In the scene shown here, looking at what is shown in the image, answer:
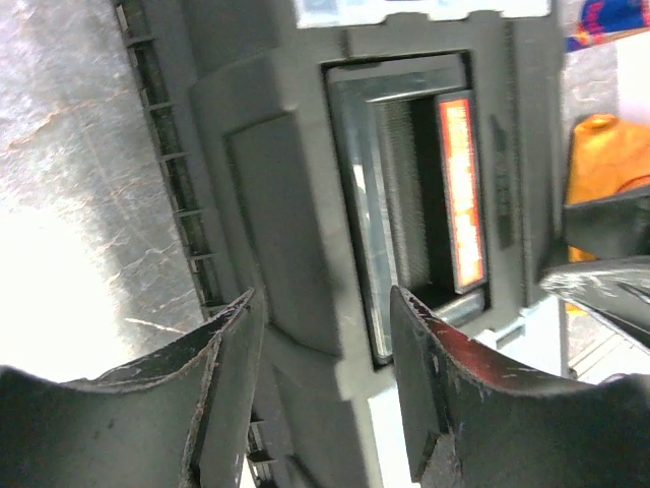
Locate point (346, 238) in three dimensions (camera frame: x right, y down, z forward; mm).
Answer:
(6, -3, 155)

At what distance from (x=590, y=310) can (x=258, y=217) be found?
182 millimetres

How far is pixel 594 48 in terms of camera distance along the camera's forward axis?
1.899 feet

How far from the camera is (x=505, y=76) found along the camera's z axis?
185mm

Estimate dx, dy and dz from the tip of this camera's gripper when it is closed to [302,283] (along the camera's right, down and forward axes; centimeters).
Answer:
(-1.0, -0.4, 1.5)

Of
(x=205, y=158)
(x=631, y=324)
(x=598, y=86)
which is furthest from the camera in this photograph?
(x=598, y=86)

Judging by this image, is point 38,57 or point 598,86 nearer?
point 38,57

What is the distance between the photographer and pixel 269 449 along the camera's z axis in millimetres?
246

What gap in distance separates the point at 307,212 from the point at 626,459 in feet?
0.401

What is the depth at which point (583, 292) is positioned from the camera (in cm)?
20.8

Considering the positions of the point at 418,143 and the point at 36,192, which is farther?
the point at 36,192

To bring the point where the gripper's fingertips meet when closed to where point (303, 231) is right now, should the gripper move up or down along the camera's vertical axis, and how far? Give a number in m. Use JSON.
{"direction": "up", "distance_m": 0.025}

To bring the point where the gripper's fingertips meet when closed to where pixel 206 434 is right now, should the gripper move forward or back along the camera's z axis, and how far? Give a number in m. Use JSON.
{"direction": "back", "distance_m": 0.071}

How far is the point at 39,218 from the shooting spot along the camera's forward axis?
0.270 meters

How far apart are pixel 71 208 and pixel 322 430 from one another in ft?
0.754

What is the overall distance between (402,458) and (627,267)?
14.4 cm

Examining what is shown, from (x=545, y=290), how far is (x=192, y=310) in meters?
0.263

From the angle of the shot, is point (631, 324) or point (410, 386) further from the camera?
point (631, 324)

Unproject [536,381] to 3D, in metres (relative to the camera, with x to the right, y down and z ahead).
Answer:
(0.034, 0.022, 0.065)

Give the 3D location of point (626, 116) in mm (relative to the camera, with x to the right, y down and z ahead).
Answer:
(477, -208, 637)

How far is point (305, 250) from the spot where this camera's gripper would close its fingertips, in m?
0.021

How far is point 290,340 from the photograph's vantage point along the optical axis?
18.1cm

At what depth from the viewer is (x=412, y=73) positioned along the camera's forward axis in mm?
159

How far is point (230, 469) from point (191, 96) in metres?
0.150

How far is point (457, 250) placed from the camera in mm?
187

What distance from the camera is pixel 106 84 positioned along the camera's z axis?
0.913ft

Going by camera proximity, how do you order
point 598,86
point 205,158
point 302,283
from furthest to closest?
point 598,86 → point 205,158 → point 302,283
